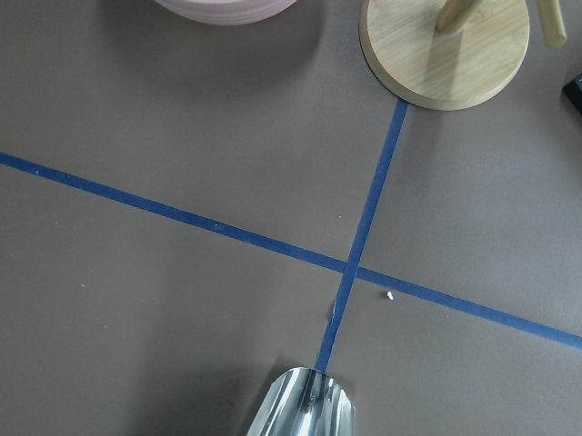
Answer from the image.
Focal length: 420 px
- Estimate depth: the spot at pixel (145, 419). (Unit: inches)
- 13.8 in
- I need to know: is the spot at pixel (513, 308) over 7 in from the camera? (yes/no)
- Yes
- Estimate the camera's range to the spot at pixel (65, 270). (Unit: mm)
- 361 mm
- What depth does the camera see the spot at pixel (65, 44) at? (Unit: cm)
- 37.8 cm
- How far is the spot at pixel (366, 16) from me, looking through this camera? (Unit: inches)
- 14.6 in
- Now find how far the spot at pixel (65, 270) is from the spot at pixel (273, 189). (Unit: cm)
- 19.2 cm
